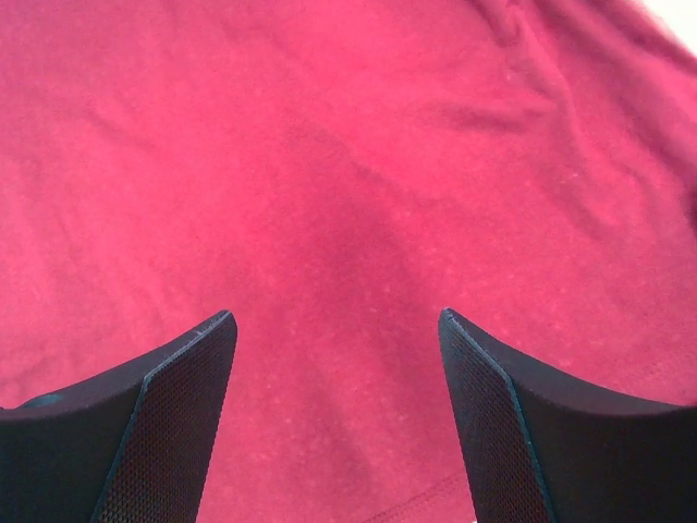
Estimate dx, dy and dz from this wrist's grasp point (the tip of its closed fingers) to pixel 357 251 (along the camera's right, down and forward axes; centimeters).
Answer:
(1.0, -2.7, 9.9)

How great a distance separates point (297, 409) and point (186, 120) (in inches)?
7.43

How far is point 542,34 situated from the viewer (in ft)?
0.785

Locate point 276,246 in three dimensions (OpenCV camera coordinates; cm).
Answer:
(-4.5, -1.0, 25.4)

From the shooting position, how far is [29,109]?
0.280 metres

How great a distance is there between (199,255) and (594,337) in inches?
9.06

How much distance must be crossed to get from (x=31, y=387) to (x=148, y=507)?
24.9 centimetres

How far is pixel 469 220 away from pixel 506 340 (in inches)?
2.73

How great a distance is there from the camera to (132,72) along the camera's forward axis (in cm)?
27.1

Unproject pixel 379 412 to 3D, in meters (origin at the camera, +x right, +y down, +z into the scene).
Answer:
(0.016, 0.084, 0.242)

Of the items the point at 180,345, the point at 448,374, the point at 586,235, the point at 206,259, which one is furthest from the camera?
the point at 206,259

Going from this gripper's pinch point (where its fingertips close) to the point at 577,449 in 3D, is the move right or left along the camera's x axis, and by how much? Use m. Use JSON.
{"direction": "right", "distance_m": 0.038}

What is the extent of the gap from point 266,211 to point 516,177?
0.477 ft

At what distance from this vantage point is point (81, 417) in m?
0.066

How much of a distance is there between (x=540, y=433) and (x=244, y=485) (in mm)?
227

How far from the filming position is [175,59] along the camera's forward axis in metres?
0.268

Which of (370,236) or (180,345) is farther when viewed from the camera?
(370,236)

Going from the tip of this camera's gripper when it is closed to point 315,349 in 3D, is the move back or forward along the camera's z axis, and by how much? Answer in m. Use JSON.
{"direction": "forward", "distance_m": 0.100}

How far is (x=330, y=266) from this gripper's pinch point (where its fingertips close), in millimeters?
102

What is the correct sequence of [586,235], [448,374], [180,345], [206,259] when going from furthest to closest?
[206,259], [586,235], [448,374], [180,345]

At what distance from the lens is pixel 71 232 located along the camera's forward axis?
0.272m

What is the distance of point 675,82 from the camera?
22.9cm

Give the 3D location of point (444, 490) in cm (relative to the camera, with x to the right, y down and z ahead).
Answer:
(5.2, 12.6, 23.6)

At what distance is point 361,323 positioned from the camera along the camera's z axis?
9.68 inches

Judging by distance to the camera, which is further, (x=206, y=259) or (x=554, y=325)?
(x=206, y=259)

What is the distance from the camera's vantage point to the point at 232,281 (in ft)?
0.842

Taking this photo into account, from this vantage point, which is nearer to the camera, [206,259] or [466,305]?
[466,305]
